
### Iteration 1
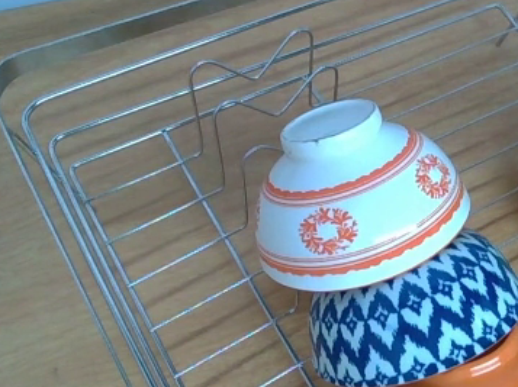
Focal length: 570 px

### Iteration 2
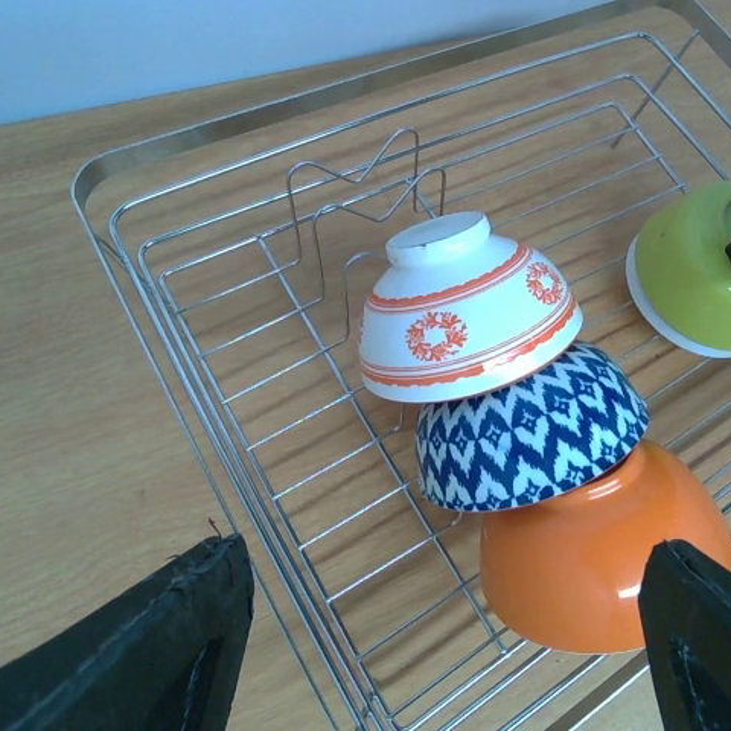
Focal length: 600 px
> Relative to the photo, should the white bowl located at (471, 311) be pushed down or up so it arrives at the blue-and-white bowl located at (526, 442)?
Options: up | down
down
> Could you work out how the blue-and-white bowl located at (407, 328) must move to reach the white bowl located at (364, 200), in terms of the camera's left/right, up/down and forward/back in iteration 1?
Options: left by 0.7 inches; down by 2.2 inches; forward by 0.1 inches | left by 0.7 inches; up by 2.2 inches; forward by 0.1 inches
left by 0.7 inches; up by 2.2 inches; forward by 0.1 inches
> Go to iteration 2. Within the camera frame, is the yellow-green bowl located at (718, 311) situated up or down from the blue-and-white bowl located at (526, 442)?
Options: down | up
up
